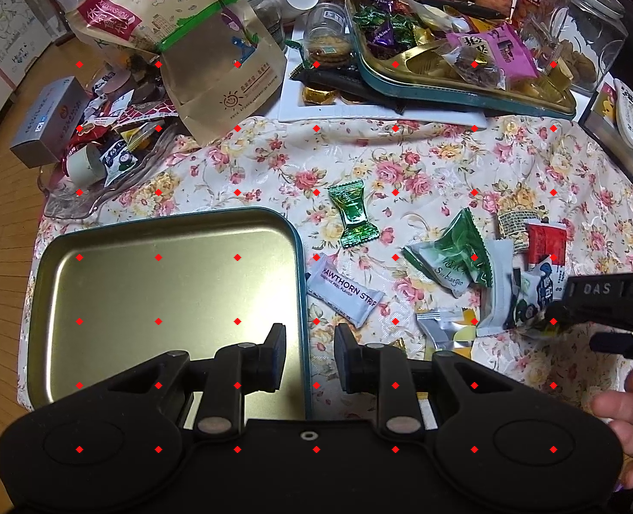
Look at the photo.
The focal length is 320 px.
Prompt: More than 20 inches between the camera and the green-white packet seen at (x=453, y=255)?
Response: Nope.

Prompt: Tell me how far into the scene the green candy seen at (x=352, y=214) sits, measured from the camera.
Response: Approx. 10.8 inches.

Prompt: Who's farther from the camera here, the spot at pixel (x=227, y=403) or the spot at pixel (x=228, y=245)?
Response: The spot at pixel (x=228, y=245).

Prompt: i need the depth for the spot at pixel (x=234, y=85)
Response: Approx. 11.6 inches.

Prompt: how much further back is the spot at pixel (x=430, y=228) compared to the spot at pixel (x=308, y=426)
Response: Approx. 8.6 inches.

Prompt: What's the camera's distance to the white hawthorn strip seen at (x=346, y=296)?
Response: Approx. 9.9 inches.

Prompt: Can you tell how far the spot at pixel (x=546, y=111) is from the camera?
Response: Approx. 11.1 inches.

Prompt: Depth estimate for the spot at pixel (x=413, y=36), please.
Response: Approx. 10.8 inches.

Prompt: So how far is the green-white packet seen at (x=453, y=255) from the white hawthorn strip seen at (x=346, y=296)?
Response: Approx. 3.7 inches.

